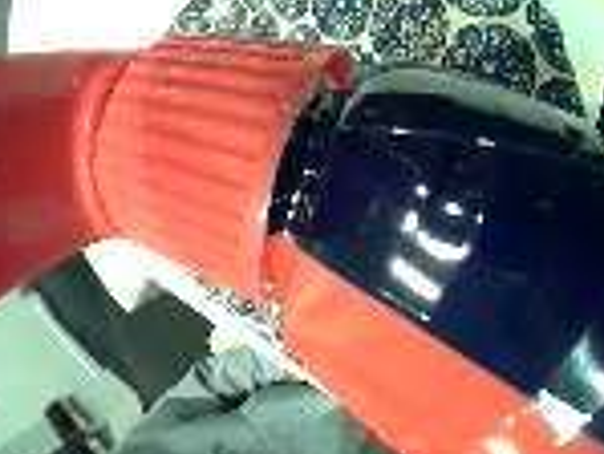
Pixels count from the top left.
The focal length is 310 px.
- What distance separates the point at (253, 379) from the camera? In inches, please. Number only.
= 22.0
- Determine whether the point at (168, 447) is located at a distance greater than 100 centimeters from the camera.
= No.
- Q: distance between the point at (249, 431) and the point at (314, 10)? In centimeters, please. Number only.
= 59.8
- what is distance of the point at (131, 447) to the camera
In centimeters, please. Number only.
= 43.4
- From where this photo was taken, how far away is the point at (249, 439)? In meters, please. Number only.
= 0.474
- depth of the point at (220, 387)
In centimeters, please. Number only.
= 56.2
